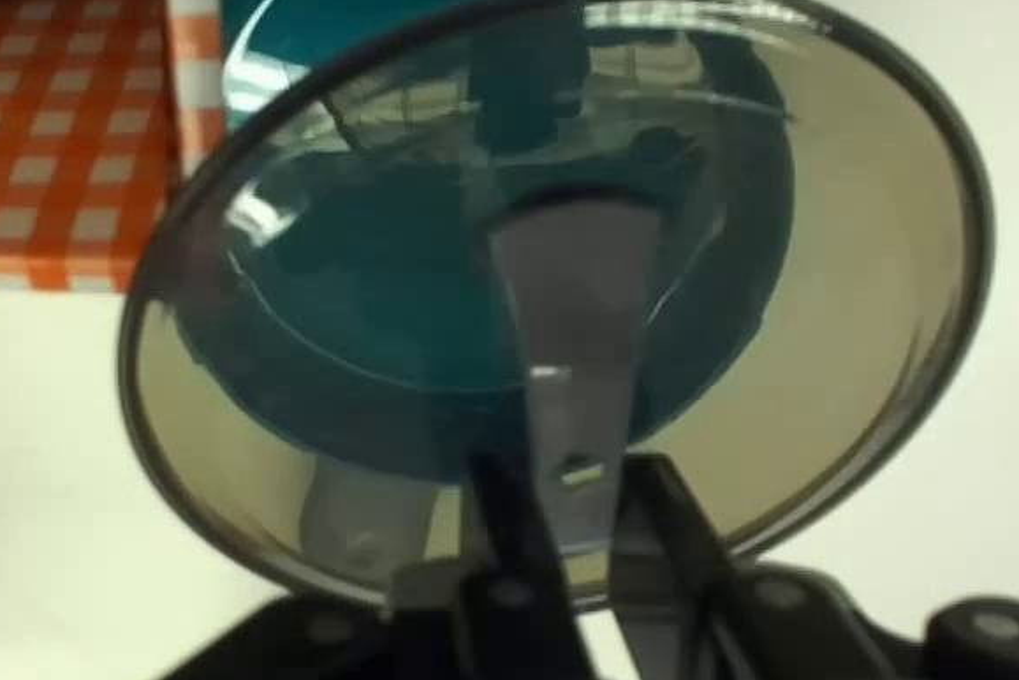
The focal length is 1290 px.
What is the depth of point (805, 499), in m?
0.18
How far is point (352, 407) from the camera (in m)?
0.17
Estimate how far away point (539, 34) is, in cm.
13.7
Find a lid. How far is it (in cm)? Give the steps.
Pixel: (588, 228)
Endpoints: (122, 340), (988, 218)
Apparent size = √((988 - 122)² + (340 - 218)²) = 875 px
True size ≈ 10.5 cm
Distance = focal length · true size / apparent size = 1290 · 10.5 / 875 = 15.5 cm
